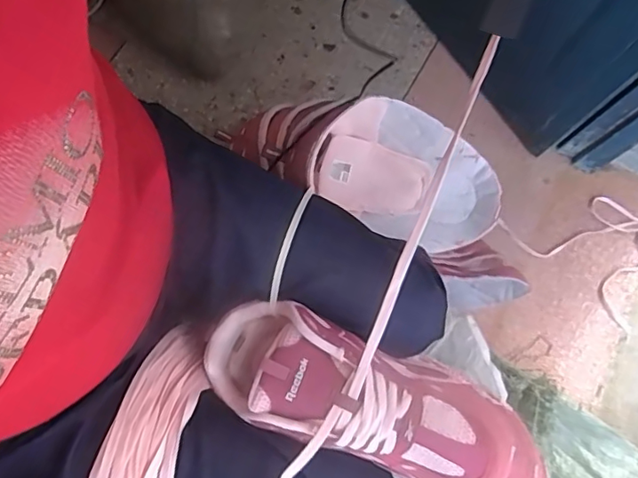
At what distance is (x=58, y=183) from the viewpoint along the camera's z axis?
0.227m

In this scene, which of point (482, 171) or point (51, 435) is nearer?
point (51, 435)

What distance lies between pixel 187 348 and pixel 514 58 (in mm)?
635

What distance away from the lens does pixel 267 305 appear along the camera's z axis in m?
0.490

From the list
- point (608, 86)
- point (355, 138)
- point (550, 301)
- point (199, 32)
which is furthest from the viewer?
point (550, 301)

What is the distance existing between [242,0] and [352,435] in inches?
27.88

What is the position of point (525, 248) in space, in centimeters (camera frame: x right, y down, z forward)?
(35.6, 1.2, 98.7)

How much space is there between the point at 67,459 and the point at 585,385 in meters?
0.807

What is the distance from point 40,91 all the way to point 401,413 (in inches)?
14.33

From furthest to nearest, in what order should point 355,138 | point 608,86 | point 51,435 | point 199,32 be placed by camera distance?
1. point 199,32
2. point 608,86
3. point 355,138
4. point 51,435

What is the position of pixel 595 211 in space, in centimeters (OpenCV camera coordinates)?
(49.0, -5.4, 101.7)

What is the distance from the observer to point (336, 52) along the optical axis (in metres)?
1.037

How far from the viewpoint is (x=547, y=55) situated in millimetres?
778

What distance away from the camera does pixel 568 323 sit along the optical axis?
3.135 ft

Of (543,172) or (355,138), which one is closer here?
(355,138)

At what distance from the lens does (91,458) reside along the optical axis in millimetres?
427

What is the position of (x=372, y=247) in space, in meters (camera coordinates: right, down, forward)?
(0.049, 0.006, 0.514)

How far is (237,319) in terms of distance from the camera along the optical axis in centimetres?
48.1

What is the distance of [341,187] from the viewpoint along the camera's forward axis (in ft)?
2.147

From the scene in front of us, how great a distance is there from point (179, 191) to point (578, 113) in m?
0.641

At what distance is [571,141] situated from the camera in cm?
98.9

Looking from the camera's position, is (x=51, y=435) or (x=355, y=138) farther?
(x=355, y=138)

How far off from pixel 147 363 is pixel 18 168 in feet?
0.978
